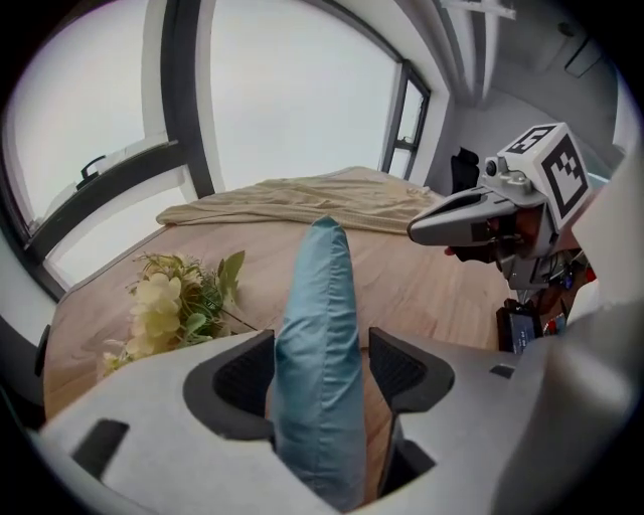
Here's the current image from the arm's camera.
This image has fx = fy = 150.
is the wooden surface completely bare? no, there are things on it
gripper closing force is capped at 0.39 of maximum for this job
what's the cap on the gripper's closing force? the closing force is capped at 0.39 of maximum.
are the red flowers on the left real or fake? the flowers on the left are pale yellow and cream, not red, and i can't tell whether they're real.
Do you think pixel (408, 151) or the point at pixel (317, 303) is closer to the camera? The point at pixel (317, 303).
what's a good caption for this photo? robot gripper at work by bright windows
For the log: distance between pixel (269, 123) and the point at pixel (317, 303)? 34.7 in.
